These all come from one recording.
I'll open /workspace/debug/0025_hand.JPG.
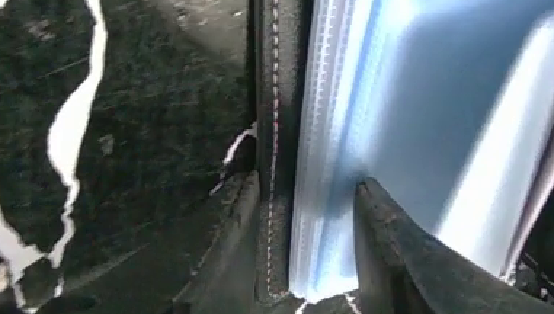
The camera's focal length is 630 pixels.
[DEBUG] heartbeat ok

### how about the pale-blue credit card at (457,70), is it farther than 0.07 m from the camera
yes

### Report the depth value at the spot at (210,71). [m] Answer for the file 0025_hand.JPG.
It's roughly 0.129 m from the lens.

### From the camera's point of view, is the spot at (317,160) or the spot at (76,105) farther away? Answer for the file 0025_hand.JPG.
I think the spot at (317,160).

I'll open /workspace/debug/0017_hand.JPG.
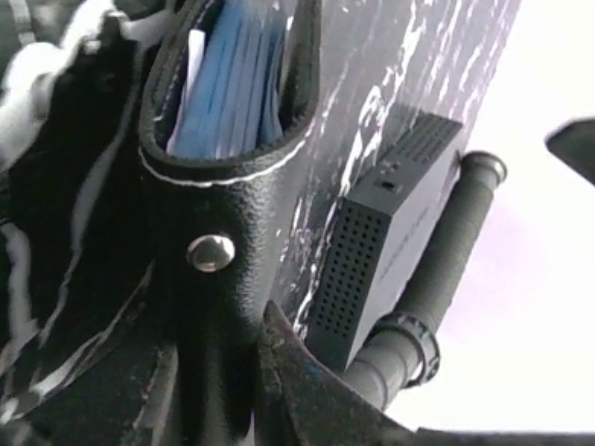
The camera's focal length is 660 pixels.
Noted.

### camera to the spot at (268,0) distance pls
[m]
Maybe 0.164 m.

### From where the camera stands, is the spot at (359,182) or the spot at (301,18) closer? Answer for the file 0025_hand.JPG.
The spot at (301,18) is closer to the camera.

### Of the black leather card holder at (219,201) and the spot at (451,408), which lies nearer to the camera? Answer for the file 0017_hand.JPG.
The black leather card holder at (219,201) is nearer.

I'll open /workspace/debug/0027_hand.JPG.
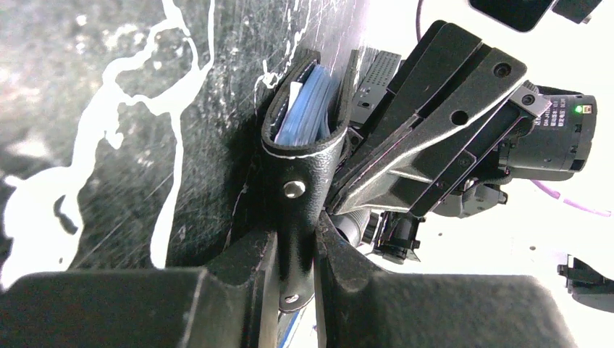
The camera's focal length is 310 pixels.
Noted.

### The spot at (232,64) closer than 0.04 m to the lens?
no

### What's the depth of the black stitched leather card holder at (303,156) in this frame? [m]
That's 0.087 m.

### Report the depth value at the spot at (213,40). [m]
Estimated at 0.069 m.

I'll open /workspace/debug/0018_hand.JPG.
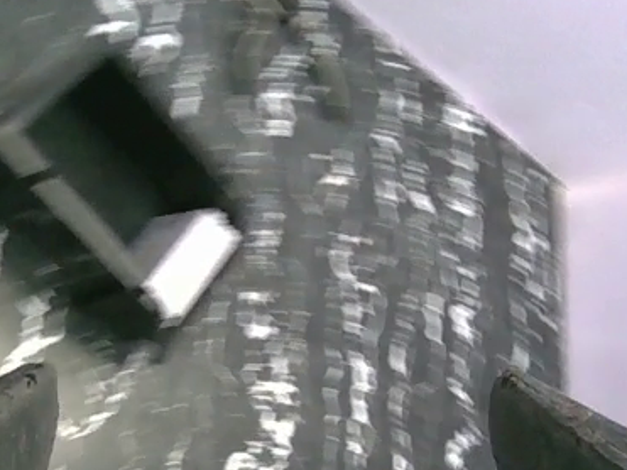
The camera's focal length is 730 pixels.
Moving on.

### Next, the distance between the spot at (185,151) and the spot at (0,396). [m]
About 0.403 m, straight-line.

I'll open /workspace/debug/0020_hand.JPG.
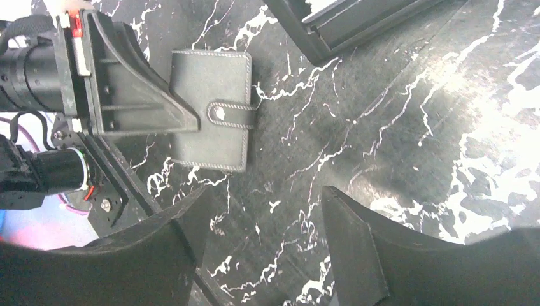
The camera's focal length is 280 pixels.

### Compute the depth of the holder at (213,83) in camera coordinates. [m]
0.236 m from the camera.

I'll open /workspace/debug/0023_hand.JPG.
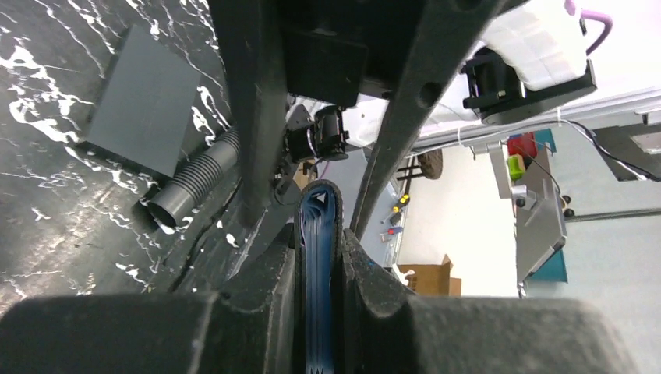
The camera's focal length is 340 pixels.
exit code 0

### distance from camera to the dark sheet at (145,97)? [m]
That's 0.392 m.

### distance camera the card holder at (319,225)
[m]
I'd say 0.132 m.

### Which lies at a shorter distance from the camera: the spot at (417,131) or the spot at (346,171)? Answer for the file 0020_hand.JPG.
I'd say the spot at (417,131).

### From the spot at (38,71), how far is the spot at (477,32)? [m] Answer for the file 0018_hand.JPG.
Roughly 0.515 m.

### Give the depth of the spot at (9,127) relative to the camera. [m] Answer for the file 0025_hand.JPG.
The spot at (9,127) sits about 0.115 m away.

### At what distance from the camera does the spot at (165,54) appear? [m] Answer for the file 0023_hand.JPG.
About 0.422 m.

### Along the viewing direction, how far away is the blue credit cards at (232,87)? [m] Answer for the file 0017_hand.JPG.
Approximately 0.114 m.

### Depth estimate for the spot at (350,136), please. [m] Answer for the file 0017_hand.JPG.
It's 0.288 m away.

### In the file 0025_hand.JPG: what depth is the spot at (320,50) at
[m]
Looks like 0.130 m.

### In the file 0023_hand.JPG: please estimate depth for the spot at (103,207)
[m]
Its depth is about 0.362 m.

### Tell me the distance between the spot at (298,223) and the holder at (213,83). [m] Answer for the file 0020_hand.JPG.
Roughly 0.144 m.

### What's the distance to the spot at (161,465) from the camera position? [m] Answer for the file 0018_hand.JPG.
Maybe 0.493 m.

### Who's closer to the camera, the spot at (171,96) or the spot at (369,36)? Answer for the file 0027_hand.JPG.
It looks like the spot at (171,96) is nearer.

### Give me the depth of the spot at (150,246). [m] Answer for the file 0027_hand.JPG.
It's about 0.071 m away.

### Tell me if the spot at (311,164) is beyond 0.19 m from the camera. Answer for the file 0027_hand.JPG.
no

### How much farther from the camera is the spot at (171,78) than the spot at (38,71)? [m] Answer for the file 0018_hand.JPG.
Looks like 0.086 m.

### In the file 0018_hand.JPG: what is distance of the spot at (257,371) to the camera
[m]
0.579 m from the camera.

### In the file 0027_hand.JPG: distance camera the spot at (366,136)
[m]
Its depth is about 0.164 m.

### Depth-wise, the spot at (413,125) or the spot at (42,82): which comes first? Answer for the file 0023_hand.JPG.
Pretty sure it's the spot at (413,125).

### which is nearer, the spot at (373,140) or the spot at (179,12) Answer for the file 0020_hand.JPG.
Looks like the spot at (373,140).

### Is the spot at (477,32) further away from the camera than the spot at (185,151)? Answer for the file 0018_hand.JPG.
yes

